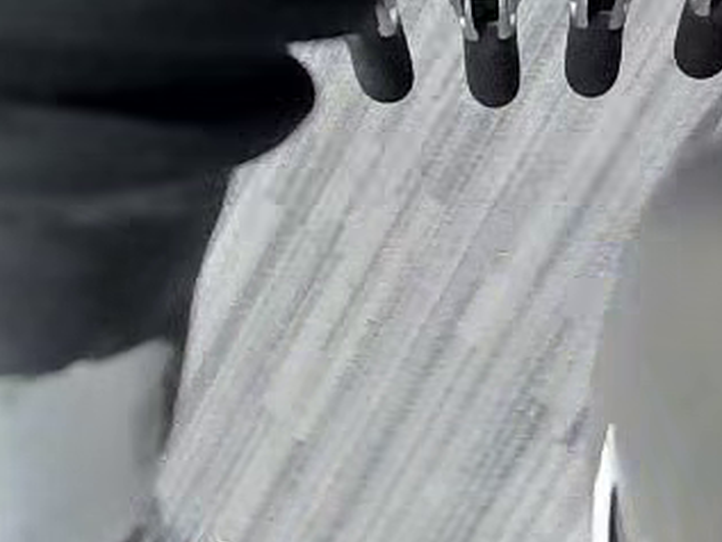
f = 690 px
Operator: how far away is the surface at (329,14) from the camera in this shot
In cm, please.
Robot: 6.0cm, roughly.
Operator: Give me the difference in range between the surface at (361,183) and the surface at (10,408), the first being farther. In cm, please.
Robot: The surface at (361,183) sits 69.0cm further back.
Operator: In the actual world, the surface at (99,413) is how far from the surface at (329,14) (cm)?
Robot: 5.0cm or so.
Operator: What distance is the surface at (99,413) from the camera at (cm)?
Robot: That's 8.2cm.
